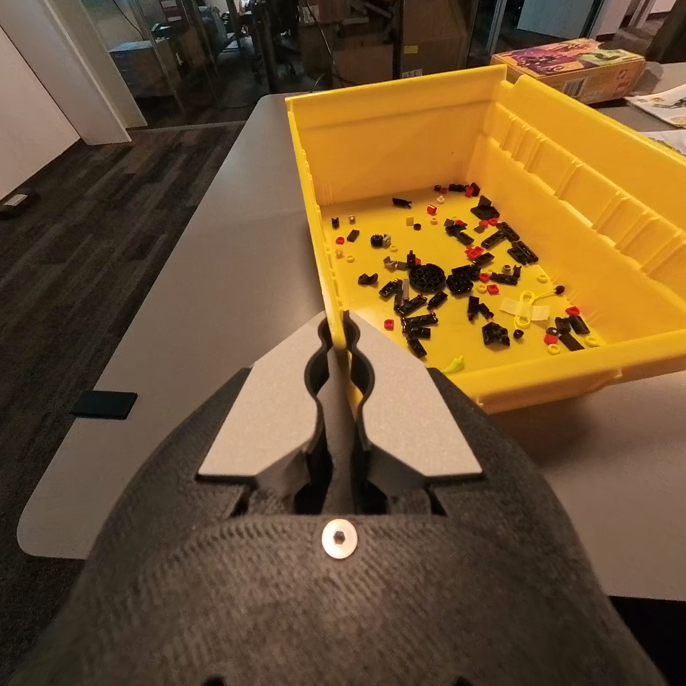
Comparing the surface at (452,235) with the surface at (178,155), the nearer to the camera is the surface at (452,235).
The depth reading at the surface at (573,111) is 8.3 in.
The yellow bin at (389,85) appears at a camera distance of 10.3 in.
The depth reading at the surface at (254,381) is 3.5 in.
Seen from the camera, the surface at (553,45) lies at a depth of 18.5 in.
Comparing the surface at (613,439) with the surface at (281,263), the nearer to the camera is the surface at (613,439).
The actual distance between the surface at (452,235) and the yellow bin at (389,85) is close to 5.7 in.
